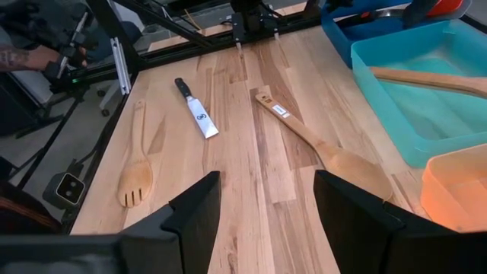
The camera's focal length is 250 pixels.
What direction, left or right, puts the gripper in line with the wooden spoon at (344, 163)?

right

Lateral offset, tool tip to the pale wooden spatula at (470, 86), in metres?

0.287 right

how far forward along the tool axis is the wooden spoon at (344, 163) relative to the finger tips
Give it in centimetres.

22.4

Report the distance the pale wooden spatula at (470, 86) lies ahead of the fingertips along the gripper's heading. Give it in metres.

0.236

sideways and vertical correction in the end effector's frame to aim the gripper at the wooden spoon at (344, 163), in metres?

0.127 right, then 0.103 down

